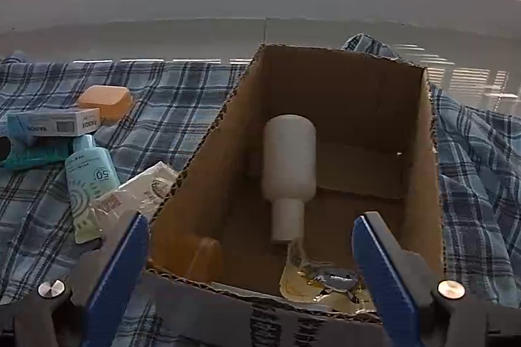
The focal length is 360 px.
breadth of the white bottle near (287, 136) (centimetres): 3.7
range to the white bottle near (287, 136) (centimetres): 26.0
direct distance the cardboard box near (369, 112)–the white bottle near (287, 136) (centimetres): 8.3
